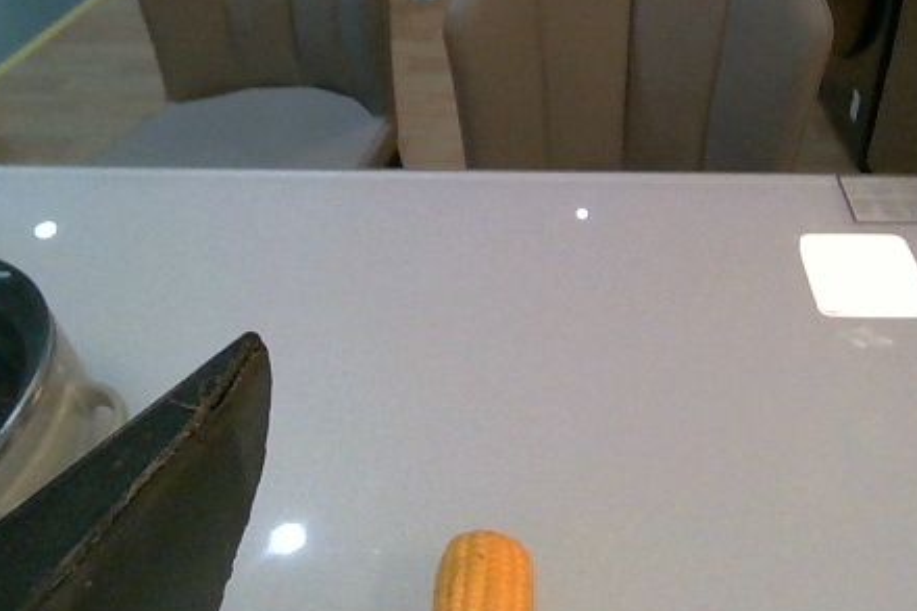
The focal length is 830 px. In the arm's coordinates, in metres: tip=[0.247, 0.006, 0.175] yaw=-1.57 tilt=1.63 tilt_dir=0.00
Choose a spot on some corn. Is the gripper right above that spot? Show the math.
Corn: at (484, 578)
Where the gripper would land: below the image
Offset right in the image ~ -0.044 m
Offset up in the image ~ 0.177 m
Image right, in the arm's axes = (cos(yaw), sin(yaw)) = (cos(-1.57), sin(-1.57)) = (0.001, -1.000)
Image up, in the arm's axes = (-sin(yaw), cos(yaw)) = (1.000, 0.001)
Move = offset right * image right + offset up * image up = -0.044 * (0.001, -1.000) + 0.177 * (1.000, 0.001) = (0.177, 0.044) m
Goal = tip + move = (0.247, 0.006) + (0.177, 0.044) = (0.424, 0.050) m
Length of the move = sqrt(0.177**2 + 0.044**2) = 0.182 m
Lined up (within 0.02 m)? 0.182 >= 0.02, so no
